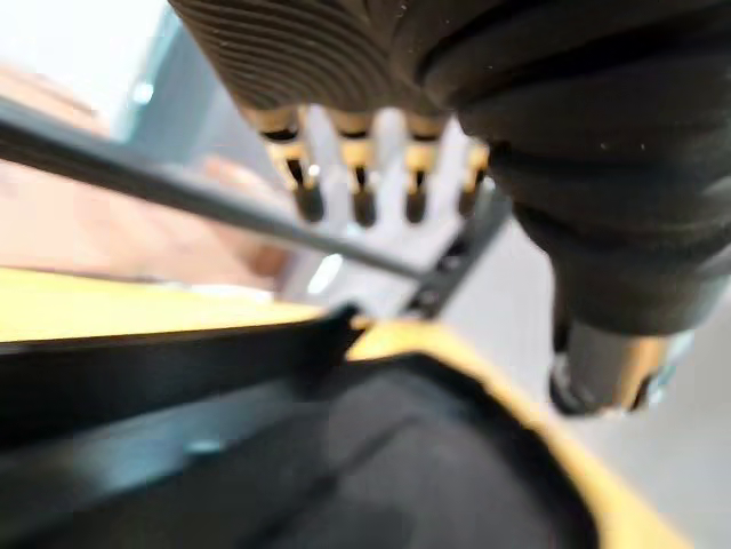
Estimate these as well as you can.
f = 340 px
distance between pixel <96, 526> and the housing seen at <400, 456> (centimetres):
10.7
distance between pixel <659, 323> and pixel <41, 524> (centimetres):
13.2
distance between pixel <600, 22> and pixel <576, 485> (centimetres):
24.0
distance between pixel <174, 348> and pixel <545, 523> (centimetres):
18.3
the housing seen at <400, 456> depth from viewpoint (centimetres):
15.3
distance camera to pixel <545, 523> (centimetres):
16.8
